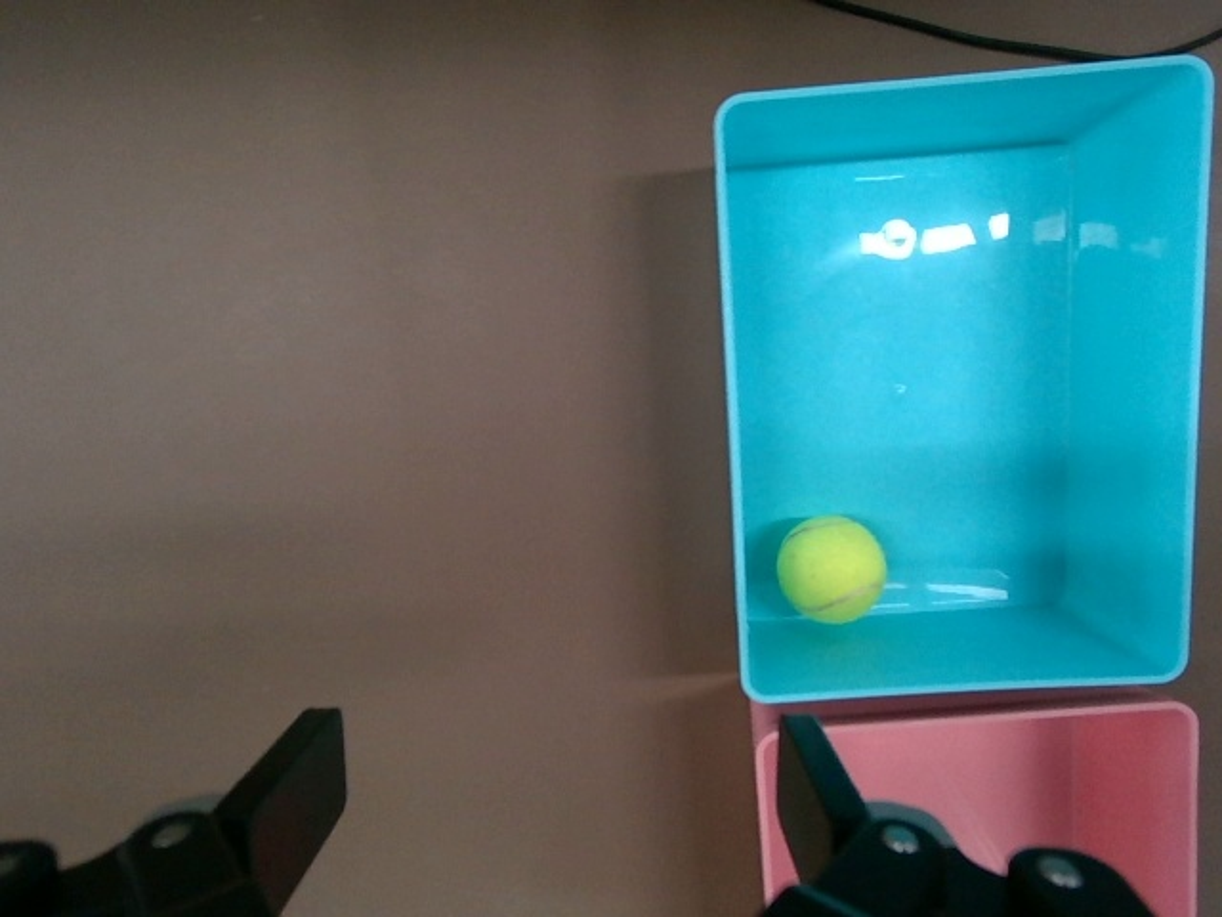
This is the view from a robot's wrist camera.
### Quick check: width of the ball?
A: 255 millimeters B: 127 millimeters C: 64 millimeters
C

### the depth at the pink bin at (1096, 782)?
A: 257 millimeters B: 912 millimeters C: 484 millimeters
C

### Say the depth of the blue bin at (965, 256).
A: 222 millimeters B: 468 millimeters
B

### Need depth of the ball from the camera.
A: 441 millimeters B: 249 millimeters C: 141 millimeters D: 781 millimeters
A

